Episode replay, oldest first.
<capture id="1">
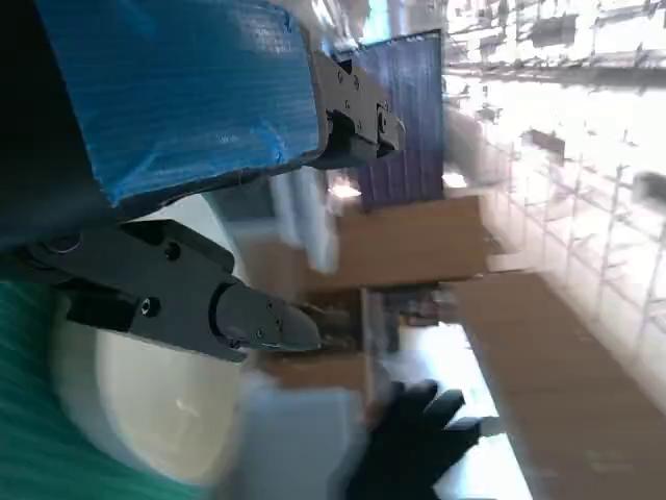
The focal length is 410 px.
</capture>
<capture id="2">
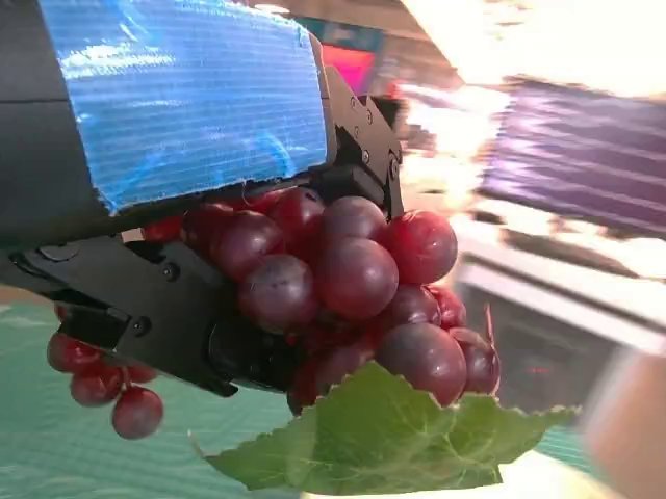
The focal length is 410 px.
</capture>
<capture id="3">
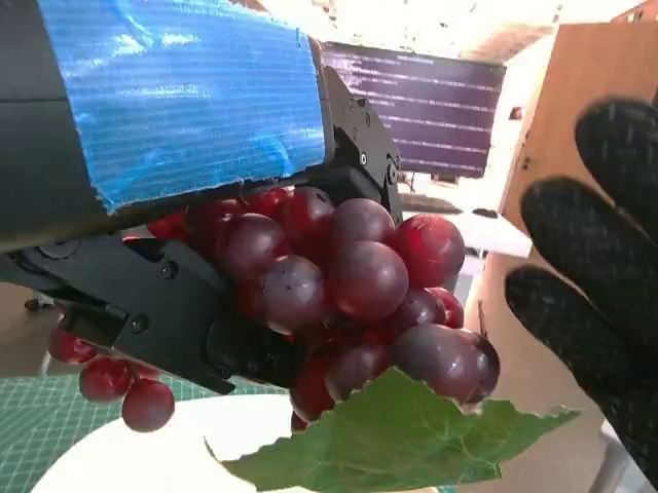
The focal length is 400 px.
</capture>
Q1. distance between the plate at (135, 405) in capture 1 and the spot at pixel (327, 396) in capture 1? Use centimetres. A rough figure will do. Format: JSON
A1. {"answer_cm": 90}

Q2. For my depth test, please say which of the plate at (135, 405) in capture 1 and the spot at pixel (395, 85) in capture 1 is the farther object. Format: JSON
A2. {"answer": "spot at pixel (395, 85) in capture 1"}

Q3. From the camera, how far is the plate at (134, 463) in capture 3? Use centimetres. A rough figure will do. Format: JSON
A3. {"answer_cm": 25}

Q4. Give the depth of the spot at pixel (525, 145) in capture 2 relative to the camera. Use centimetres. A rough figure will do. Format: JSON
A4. {"answer_cm": 122}

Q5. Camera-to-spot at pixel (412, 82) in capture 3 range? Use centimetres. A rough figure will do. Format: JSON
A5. {"answer_cm": 124}

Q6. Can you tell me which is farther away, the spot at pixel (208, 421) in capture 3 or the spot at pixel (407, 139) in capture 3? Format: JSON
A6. {"answer": "spot at pixel (407, 139) in capture 3"}

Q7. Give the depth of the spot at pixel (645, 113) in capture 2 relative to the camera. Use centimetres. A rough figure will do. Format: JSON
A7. {"answer_cm": 110}

